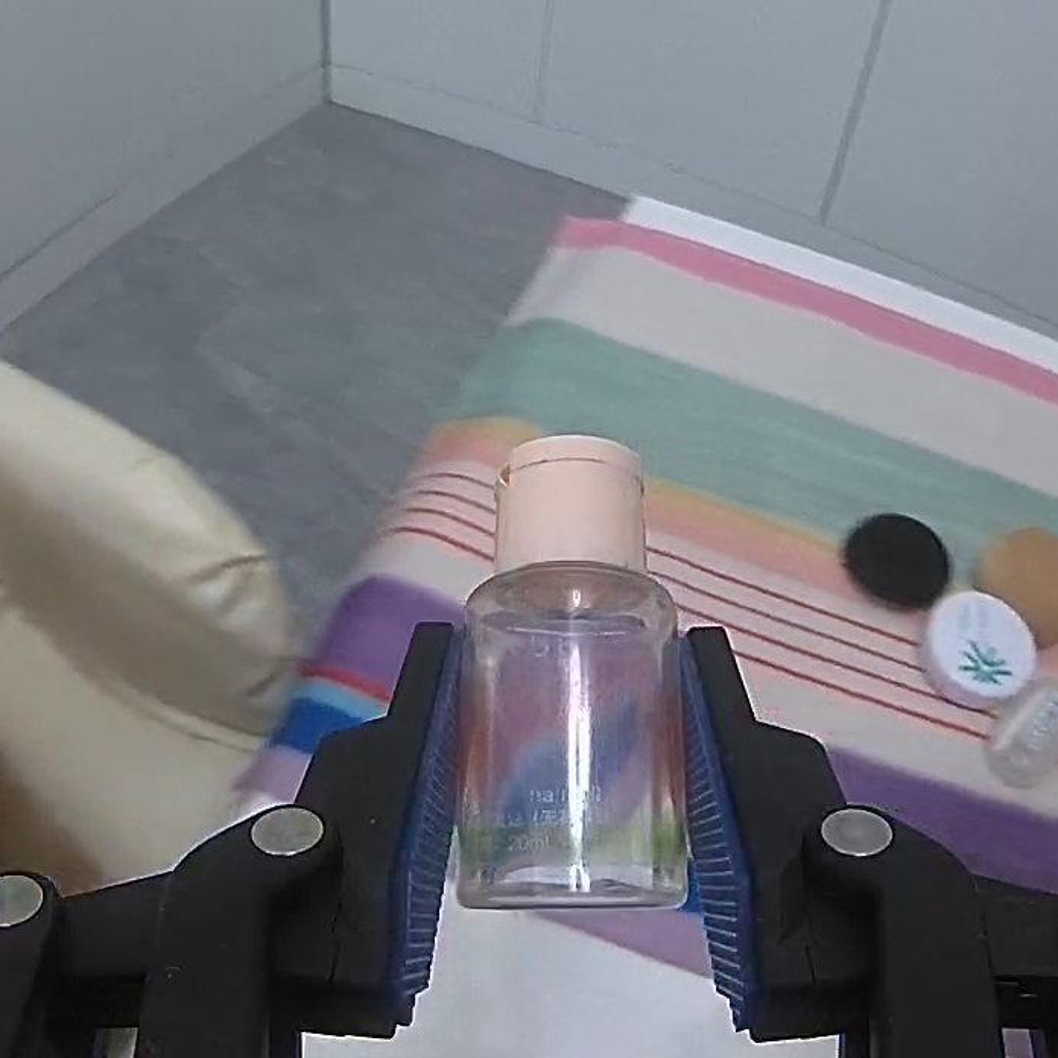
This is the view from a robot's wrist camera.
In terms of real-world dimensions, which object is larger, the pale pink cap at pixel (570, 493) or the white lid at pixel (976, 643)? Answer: The white lid
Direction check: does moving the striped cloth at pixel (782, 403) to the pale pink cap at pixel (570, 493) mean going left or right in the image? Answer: Left
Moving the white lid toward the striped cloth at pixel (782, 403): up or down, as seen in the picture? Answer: Up
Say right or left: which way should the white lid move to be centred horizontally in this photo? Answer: Left
